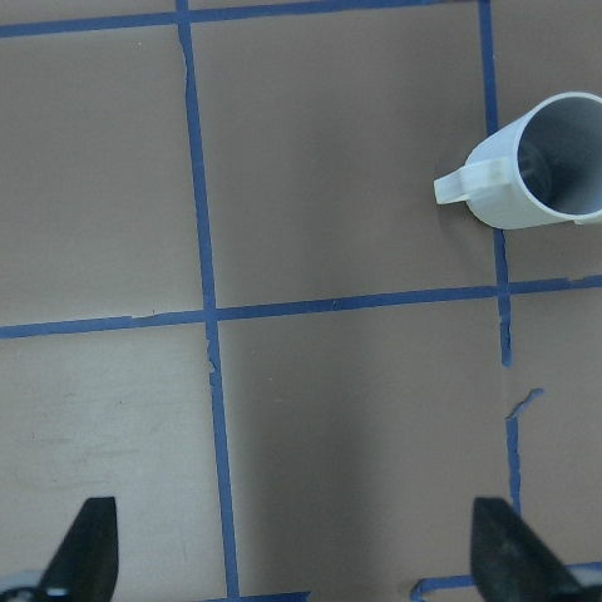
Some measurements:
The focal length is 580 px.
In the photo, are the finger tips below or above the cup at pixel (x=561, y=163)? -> The finger tips appear below the cup at pixel (x=561, y=163) in the photo.
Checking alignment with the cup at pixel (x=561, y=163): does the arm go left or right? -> Confirmed: right.
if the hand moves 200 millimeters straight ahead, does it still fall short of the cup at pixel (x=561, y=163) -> yes
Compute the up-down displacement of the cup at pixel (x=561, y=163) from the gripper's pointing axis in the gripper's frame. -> Jog 134 millimeters up.
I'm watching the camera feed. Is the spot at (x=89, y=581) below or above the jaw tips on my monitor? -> In the camera image, the spot at (x=89, y=581) is below the jaw tips.
